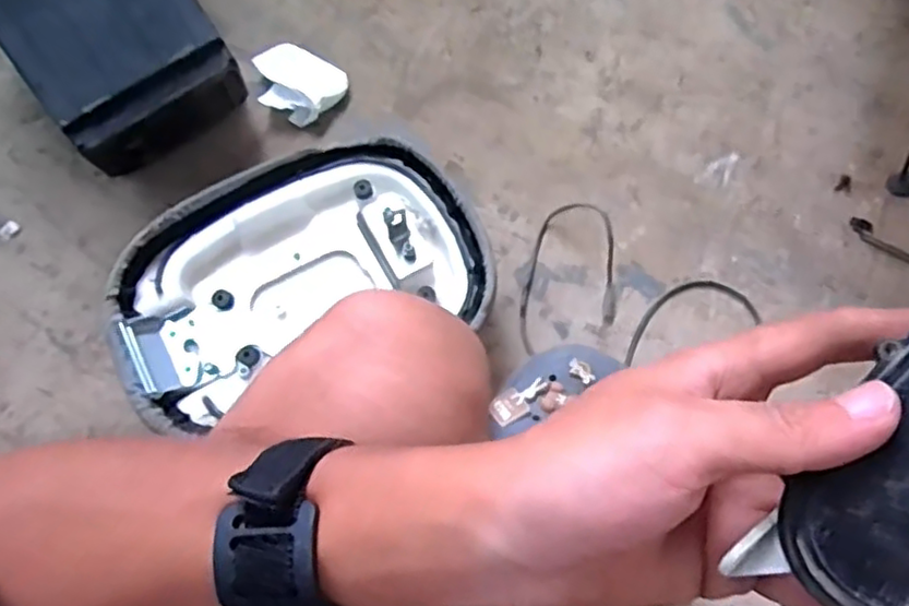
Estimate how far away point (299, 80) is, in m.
0.86
